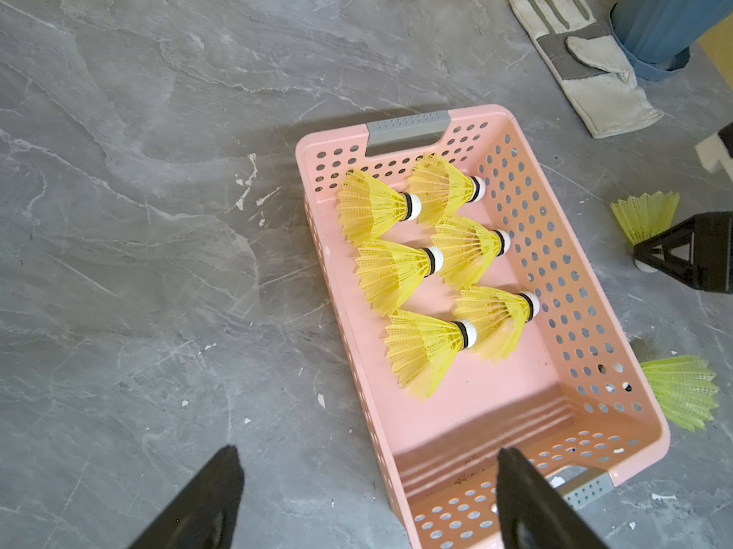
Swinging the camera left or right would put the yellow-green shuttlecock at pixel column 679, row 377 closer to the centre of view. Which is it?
right

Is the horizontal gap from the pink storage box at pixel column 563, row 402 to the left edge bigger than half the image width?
yes

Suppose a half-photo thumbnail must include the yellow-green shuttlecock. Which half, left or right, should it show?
right

